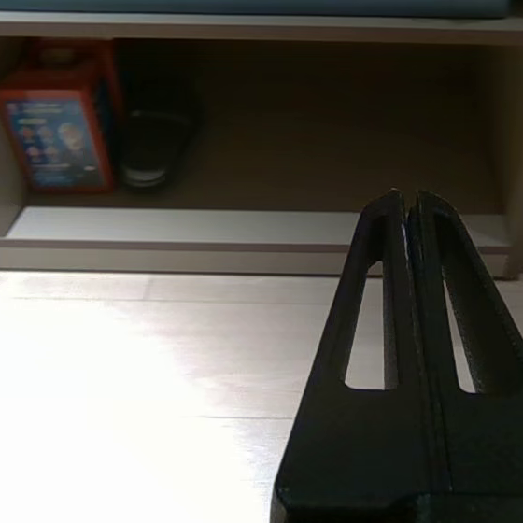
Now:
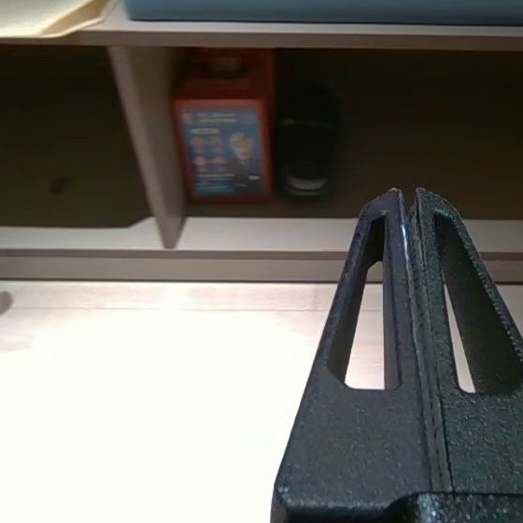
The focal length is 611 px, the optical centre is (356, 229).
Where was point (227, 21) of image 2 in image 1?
out of view
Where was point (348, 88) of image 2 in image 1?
[222, 81]
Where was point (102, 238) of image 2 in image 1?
out of view
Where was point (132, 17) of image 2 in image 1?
out of view
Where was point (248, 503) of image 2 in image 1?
[32, 488]
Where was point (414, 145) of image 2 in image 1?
[271, 138]
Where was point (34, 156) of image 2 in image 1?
out of view
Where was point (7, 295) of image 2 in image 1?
out of view
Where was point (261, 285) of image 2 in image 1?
[97, 275]
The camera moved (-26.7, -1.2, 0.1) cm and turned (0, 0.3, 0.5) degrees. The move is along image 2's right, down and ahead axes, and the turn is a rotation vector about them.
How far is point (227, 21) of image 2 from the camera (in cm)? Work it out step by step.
Match in image 1: out of view, so can't triangulate
Depth by eye ≈ 68.2 cm
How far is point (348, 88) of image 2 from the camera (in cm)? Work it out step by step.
Match in image 1: (222, 81)
Lens distortion: small
With the camera's turn undone = (222, 81) rotated by (0, -0.3, -0.5) degrees = (217, 82)
Disparity in x = 217 - 348 = -131 px
Pixels from centre = 217 - 356 = -139 px
Depth = (focal length * move right - pixels from centre * move ahead) / disparity = (611 * (-26.7) - (-139) * 0.1) / (-131) = (-16313.7 - (-13.9)) / (-131) = -16299.8 / (-131) = 124.4 cm
